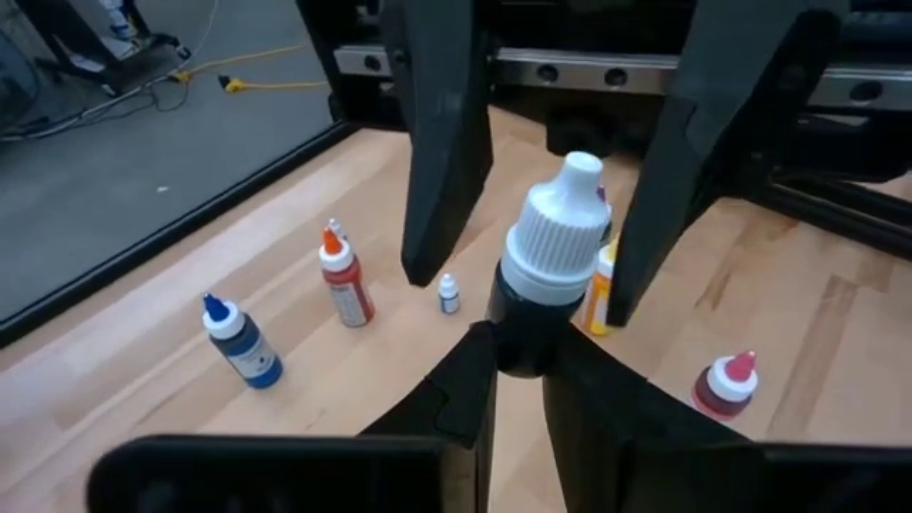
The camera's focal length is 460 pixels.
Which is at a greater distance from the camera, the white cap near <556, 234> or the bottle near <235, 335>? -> the bottle
